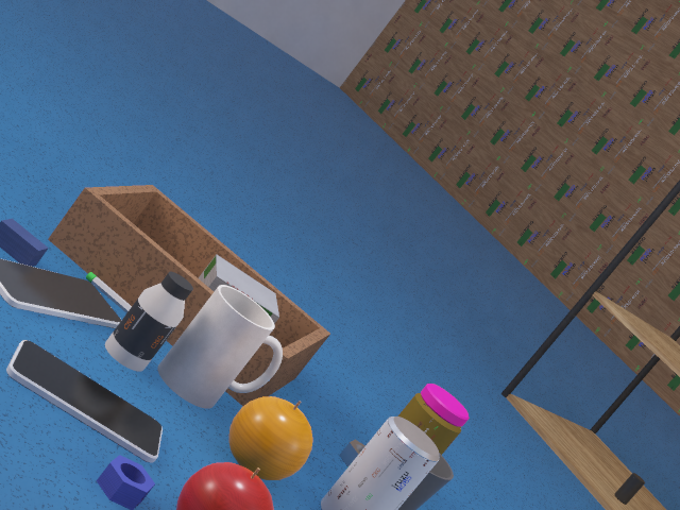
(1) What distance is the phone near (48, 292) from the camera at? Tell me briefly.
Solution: The phone near (48, 292) sits about 1.21 m away.
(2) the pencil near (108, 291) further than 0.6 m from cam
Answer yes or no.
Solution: Yes.
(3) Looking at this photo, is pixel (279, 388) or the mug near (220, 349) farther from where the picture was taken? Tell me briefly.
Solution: I think pixel (279, 388).
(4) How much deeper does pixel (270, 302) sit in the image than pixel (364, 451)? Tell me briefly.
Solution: About 0.22 m.
